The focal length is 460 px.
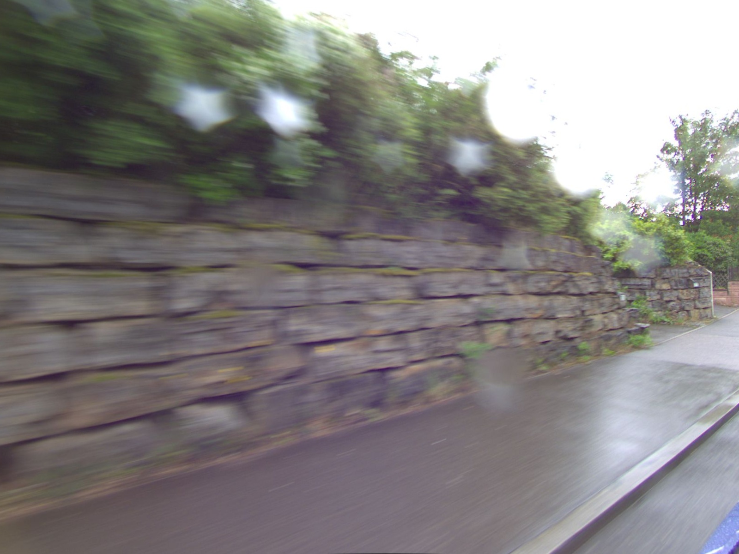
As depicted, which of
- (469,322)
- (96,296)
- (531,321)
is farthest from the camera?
(531,321)

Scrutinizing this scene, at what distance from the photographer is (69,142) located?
135 inches

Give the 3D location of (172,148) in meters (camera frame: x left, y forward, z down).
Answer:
(1.82, 4.32, -1.15)

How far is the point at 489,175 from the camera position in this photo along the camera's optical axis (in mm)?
6493

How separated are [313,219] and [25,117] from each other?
2440 millimetres

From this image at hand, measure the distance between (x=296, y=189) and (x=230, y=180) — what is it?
2.53 ft

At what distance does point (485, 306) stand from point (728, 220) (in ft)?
98.6

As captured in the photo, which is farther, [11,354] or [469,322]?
[469,322]

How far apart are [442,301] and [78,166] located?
13.0ft

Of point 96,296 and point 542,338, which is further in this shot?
point 542,338

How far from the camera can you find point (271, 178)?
14.4ft

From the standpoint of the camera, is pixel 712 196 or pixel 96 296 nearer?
pixel 96 296

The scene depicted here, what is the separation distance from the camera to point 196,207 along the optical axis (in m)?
4.17

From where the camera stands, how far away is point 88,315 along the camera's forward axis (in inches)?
131

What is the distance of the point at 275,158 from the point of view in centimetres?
427

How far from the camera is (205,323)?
3775mm

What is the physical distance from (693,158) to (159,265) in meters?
33.4

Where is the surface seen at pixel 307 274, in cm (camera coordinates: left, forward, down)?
(61, 452, -2)

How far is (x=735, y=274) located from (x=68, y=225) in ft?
96.0

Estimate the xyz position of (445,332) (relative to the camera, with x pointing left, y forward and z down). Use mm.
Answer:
(-943, 5636, 657)

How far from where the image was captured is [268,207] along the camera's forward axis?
14.8ft

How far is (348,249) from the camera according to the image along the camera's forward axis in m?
4.95

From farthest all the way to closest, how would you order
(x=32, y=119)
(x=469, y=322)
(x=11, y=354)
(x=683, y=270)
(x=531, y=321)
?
(x=683, y=270)
(x=531, y=321)
(x=469, y=322)
(x=32, y=119)
(x=11, y=354)
